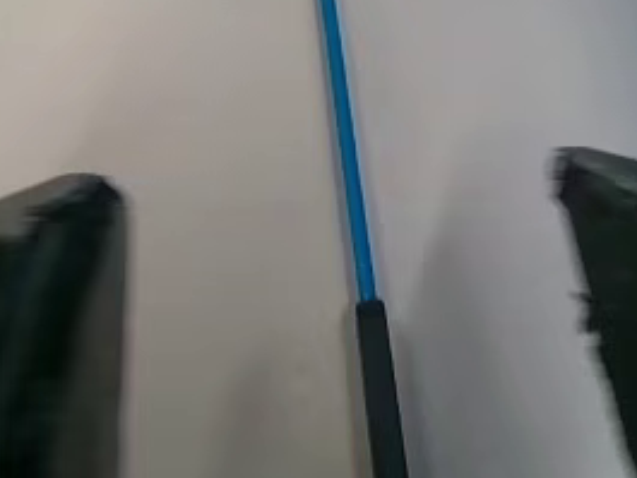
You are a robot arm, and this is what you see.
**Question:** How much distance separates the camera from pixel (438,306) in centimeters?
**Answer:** 14.2

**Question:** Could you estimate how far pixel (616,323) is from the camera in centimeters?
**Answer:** 9.0

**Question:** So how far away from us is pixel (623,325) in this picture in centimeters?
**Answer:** 8.8

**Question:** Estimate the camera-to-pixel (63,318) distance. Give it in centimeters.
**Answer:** 7.1

